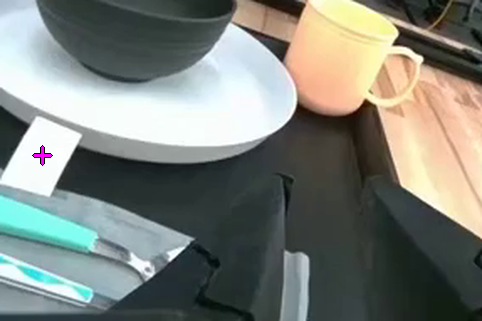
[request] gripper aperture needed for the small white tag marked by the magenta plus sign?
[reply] around 0.026 m
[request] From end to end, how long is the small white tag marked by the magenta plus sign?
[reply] around 0.039 m
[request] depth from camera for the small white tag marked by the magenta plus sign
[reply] around 0.287 m
